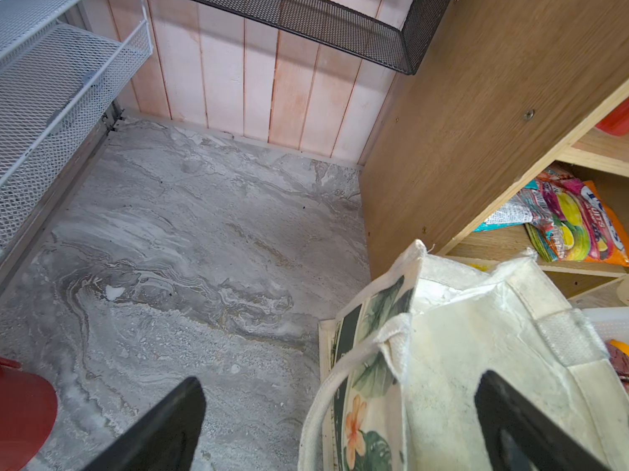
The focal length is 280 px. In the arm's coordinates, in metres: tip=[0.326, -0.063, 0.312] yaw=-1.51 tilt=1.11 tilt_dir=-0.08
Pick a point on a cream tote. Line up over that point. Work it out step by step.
Cream tote: at (467, 338)
Where the gripper would land: (268, 432)
Gap right in the image ≈ 0.148 m
Gap up in the image ≈ 0.055 m
Image right, in the arm's axes = (cos(yaw), sin(yaw)) = (cos(-1.51), sin(-1.51)) = (0.061, -0.998)
Image up, in the arm's axes = (-sin(yaw), cos(yaw)) = (0.998, 0.061)
Move = gap right × image right + gap up × image up = 0.148 × (0.061, -0.998) + 0.055 × (0.998, 0.061) = (0.064, -0.144) m
Goal = tip + move = (0.326, -0.063) + (0.064, -0.144) = (0.390, -0.207) m
Distance to move = √(0.064² + (-0.144)²) = 0.158 m
Lined up before the move (within 0.02 m)? 0.158 ≥ 0.02, so no
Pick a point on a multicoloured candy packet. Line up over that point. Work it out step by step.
Multicoloured candy packet: at (576, 221)
Where the gripper would land: (268, 432)
Gap right in the image ≈ 0.349 m
Gap up in the image ≈ 0.203 m
Image right, in the arm's axes = (cos(yaw), sin(yaw)) = (cos(-1.51), sin(-1.51)) = (0.061, -0.998)
Image up, in the arm's axes = (-sin(yaw), cos(yaw)) = (0.998, 0.061)
Move = gap right × image right + gap up × image up = 0.349 × (0.061, -0.998) + 0.203 × (0.998, 0.061) = (0.224, -0.336) m
Goal = tip + move = (0.326, -0.063) + (0.224, -0.336) = (0.550, -0.399) m
Distance to move = √(0.224² + (-0.336)²) = 0.404 m
Lined up before the move (within 0.02 m)? 0.404 ≥ 0.02, so no
